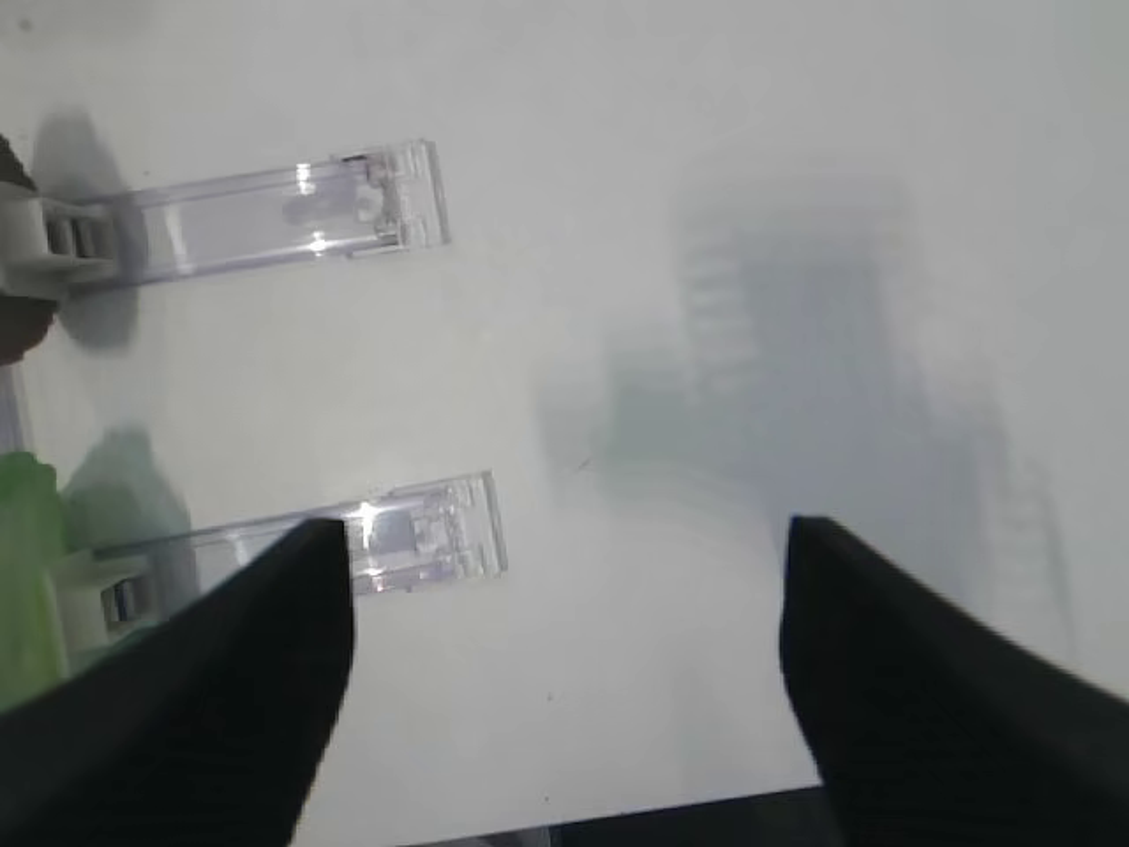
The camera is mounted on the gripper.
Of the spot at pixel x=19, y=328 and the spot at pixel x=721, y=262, the spot at pixel x=19, y=328 is higher.
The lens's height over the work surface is 12.6 in.
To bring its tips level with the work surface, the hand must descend 7.8 in.
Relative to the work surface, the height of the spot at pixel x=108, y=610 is 1.4 in.
